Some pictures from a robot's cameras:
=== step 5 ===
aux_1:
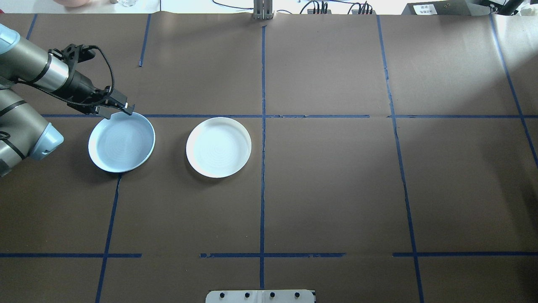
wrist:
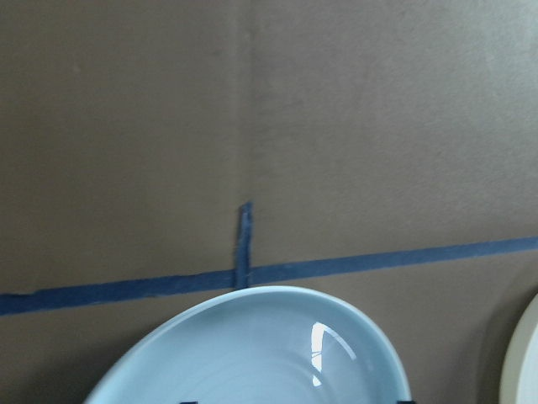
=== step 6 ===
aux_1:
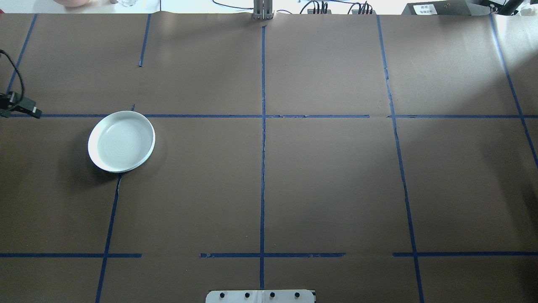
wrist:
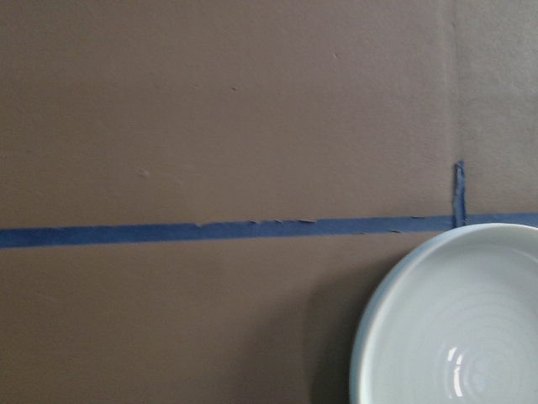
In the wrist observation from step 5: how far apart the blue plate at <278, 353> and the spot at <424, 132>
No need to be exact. 159 mm
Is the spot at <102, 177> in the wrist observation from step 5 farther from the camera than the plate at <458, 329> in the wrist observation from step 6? No
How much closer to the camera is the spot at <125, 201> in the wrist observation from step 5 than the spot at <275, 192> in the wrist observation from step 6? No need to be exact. 56 mm
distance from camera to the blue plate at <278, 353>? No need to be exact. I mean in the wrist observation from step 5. 209 mm
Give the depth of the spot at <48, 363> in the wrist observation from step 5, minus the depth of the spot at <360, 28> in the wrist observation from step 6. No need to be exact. -81 mm
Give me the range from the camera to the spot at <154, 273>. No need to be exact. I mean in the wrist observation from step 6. 227 mm
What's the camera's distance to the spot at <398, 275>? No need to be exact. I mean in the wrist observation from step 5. 245 mm
